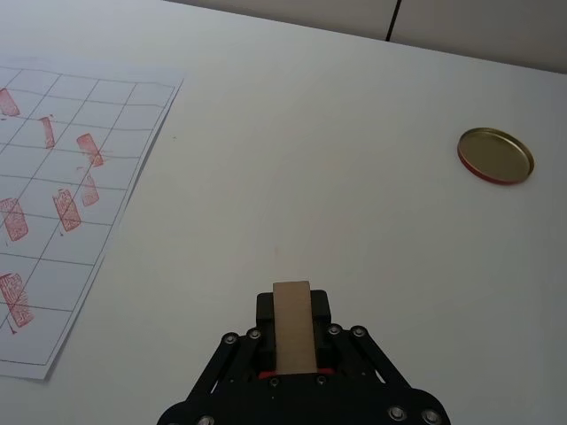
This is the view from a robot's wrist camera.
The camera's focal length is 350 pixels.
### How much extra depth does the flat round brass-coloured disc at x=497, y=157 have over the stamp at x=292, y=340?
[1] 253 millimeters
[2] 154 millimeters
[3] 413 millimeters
[2] 154 millimeters

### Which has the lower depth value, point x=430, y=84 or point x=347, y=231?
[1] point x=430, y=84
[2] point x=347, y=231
[2] point x=347, y=231

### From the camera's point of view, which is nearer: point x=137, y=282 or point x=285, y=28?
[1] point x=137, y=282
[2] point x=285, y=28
[1] point x=137, y=282

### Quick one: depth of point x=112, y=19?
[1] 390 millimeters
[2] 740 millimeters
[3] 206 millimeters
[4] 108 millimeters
[1] 390 millimeters

